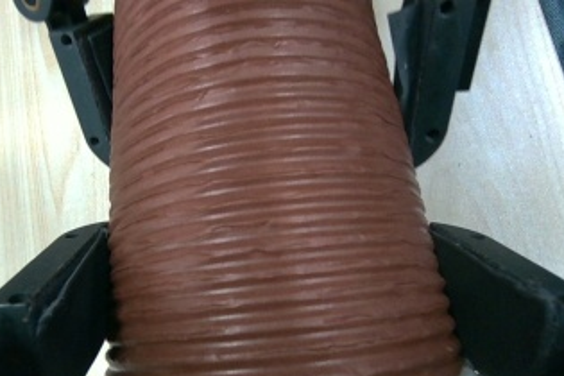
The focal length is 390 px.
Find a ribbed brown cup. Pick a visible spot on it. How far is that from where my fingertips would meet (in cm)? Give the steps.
Where the fingertips would meet: pixel (269, 241), depth ≈ 11.4 cm
Ribbed brown cup: pixel (287, 323), depth ≈ 6.0 cm
Ahead = object depth - fingertip depth = 6.0 - 11.4 = -5.4 cm
Right of the fingertips ≈ -0.2 cm
Down from the fingertips ≈ 0.9 cm
Straight-line distance = sqrt(ahead^2 + right^2 + down^2) = sqrt((-5.4)^2 + (-0.2)^2 + 0.9^2) = 5.5 cm
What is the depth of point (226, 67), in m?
0.07
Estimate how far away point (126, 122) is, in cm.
8.3
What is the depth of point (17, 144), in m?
0.23
